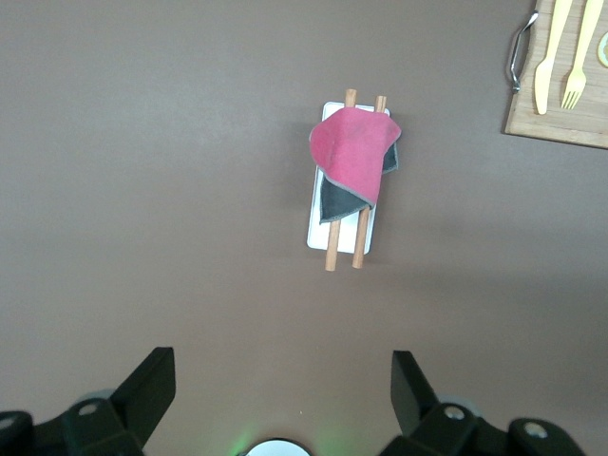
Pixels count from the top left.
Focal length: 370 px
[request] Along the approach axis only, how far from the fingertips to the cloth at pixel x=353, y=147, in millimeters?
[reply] 326 mm.
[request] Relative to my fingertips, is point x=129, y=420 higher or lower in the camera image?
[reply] Lower.
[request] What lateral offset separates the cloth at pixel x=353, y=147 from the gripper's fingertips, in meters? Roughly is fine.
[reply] 0.07 m to the right.
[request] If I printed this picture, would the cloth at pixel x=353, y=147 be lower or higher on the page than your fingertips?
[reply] Higher.
